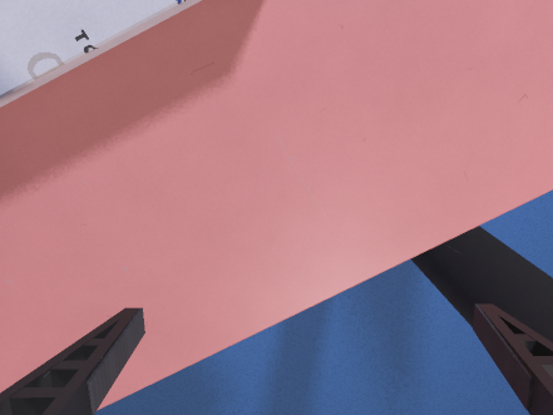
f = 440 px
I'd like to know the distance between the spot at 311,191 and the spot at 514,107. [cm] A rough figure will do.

roughly 10cm

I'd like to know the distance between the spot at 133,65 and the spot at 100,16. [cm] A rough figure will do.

roughly 4cm

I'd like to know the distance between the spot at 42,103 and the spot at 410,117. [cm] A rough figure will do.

roughly 15cm

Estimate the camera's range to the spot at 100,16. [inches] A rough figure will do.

roughly 5in

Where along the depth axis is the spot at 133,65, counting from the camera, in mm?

roughly 164mm

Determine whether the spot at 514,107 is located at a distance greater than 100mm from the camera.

yes

